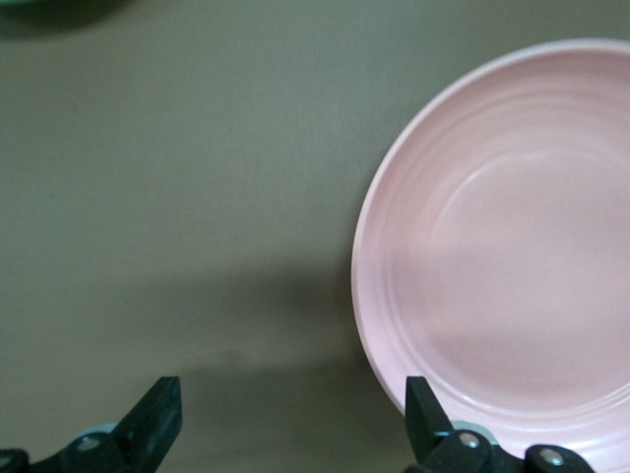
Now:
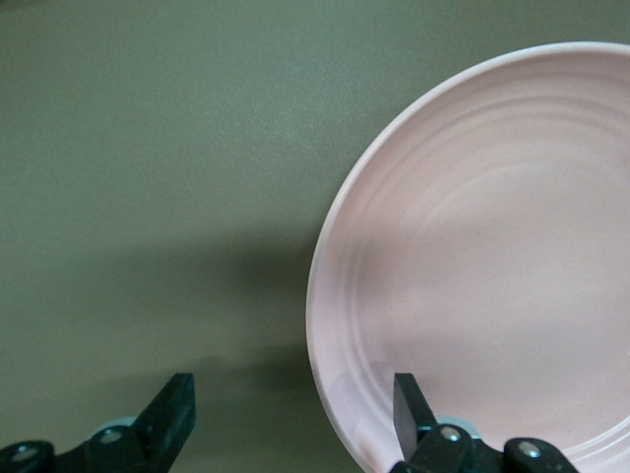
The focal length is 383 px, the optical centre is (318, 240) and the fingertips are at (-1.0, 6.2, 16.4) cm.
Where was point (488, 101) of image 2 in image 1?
[496, 97]
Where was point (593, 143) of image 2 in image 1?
[591, 128]
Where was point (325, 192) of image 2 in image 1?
[351, 201]
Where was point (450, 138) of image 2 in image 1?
[463, 131]
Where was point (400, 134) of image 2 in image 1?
[418, 132]
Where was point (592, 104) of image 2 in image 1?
[588, 95]
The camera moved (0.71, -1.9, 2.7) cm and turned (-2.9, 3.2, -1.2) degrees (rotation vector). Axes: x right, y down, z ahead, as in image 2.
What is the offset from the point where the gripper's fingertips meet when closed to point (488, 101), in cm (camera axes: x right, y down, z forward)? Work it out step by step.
Same point in image 1: (496, 97)
Lens distortion: small
Corrected for the turn = (496, 97) rotated by (2.9, -3.2, 1.2) degrees = (477, 82)
Disparity in y = 82 - 101 = -19 px
Pixels from centre = 82 - 240 = -158 px
Depth = (focal length * move down - pixels from centre * move ahead) / disparity = (383 * (-1.9) - (-158) * 2.7) / (-19) = (-727.7 - (-426.6)) / (-19) = -301.1 / (-19) = 15.8 cm
Right of the camera = (x - centre x) * depth / focal length = (488 - 318) * 15.8 / 383 = 7.0 cm
Down from the camera = (y - centre y) * depth / focal length = (101 - 240) * 15.8 / 383 = -5.7 cm
From the fingertips = (right, down, depth) - fingertips = (7.0, -5.7, 15.8) - (-1.0, 6.2, 16.4) = (8.0, -11.9, -0.6) cm
Between the fingers? no
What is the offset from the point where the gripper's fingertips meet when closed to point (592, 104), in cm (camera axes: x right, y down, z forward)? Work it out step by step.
Same point in image 1: (588, 95)
Lens distortion: small
Corrected for the turn = (588, 95) rotated by (2.9, -3.2, 1.2) degrees = (565, 84)
Disparity in x = 565 - 592 = -27 px
Pixels from centre = 565 - 318 = 247 px
Depth = (focal length * move right - pixels from centre * move ahead) / disparity = (383 * 0.71 - 247 * 2.7) / (-27) = (271.93 - 666.9) / (-27) = -394.97 / (-27) = 14.6 cm
Right of the camera: about 10.6 cm
Down from the camera: about -5.2 cm
From the fingertips = (right, down, depth) - fingertips = (10.6, -5.2, 14.6) - (-1.0, 6.2, 16.4) = (11.6, -11.4, -1.8) cm
Between the fingers? no
